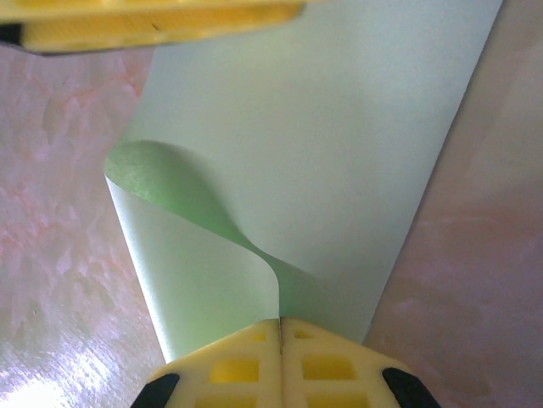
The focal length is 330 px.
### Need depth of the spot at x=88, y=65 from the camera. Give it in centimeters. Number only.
13.4

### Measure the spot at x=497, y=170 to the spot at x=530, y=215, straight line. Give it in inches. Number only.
0.4

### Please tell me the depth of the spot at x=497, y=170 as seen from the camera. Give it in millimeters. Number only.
69

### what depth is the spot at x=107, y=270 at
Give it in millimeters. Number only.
134

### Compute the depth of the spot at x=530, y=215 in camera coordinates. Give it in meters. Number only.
0.067

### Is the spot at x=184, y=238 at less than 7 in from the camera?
Yes

